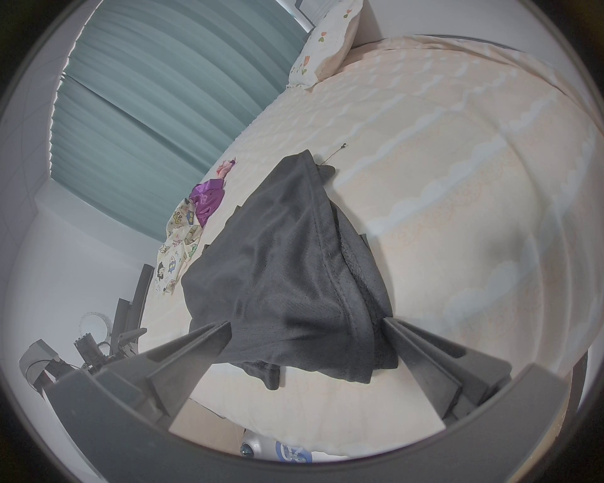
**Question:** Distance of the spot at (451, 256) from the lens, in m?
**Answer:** Roughly 0.077 metres.

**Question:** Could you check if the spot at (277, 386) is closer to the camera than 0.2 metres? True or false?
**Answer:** true

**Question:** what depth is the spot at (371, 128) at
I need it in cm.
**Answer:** About 17.1 centimetres.

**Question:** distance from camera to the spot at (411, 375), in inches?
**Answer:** It's roughly 2.6 inches from the lens.

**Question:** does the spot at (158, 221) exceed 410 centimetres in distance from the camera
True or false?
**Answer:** false

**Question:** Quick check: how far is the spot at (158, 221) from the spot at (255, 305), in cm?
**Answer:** Estimated: 271.3 centimetres.

